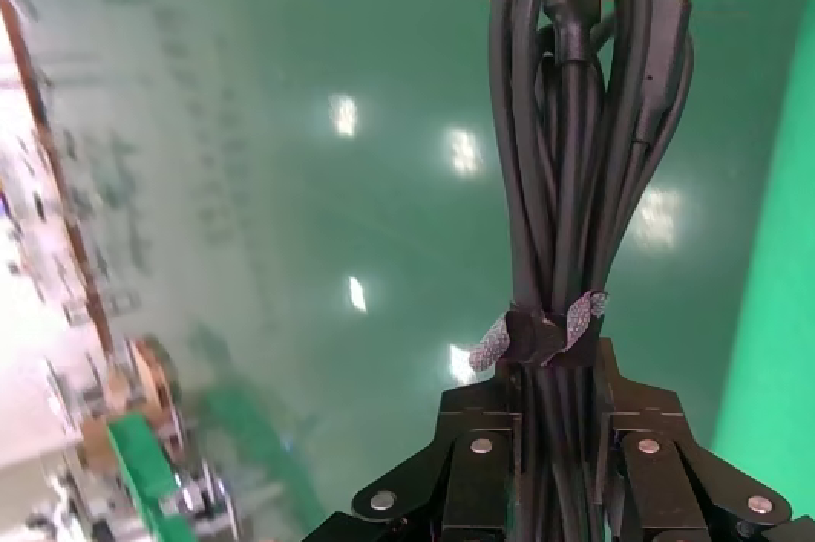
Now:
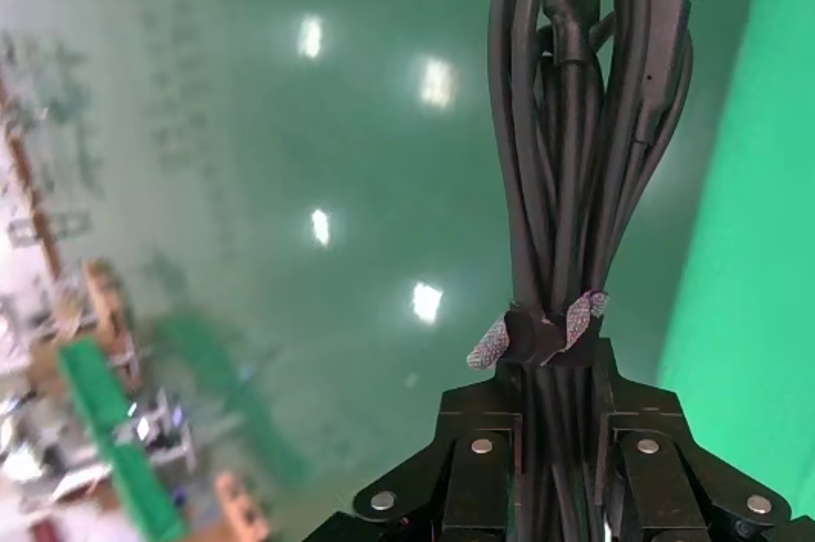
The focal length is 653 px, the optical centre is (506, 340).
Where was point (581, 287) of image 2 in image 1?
on the gripper
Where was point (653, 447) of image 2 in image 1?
on the gripper
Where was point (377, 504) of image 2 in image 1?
on the gripper
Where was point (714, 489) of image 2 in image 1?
on the gripper
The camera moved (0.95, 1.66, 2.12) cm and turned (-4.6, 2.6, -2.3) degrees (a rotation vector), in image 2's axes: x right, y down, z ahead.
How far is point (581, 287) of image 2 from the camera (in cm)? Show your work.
Same point in image 1: it moves with the camera, so can't triangulate
Depth ≈ 14.1 cm
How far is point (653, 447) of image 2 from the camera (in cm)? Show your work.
Same point in image 1: it moves with the camera, so can't triangulate
Depth ≈ 11.8 cm
